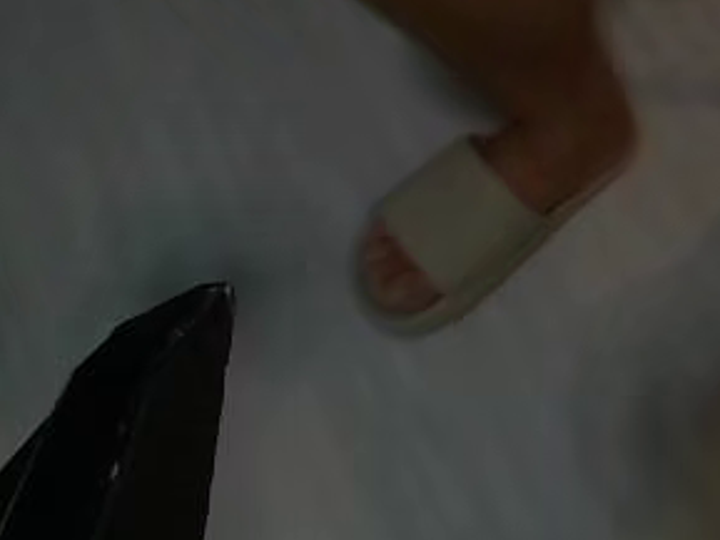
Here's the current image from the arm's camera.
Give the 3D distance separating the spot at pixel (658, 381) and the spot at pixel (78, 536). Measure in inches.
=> 28.7 inches.
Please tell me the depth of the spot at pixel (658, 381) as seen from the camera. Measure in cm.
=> 75.7 centimetres.
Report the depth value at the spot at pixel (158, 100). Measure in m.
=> 0.886 metres.
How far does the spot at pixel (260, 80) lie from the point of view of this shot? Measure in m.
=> 0.881 metres.
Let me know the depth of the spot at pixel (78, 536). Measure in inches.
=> 2.9 inches.
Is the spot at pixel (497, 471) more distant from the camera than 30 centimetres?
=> Yep.
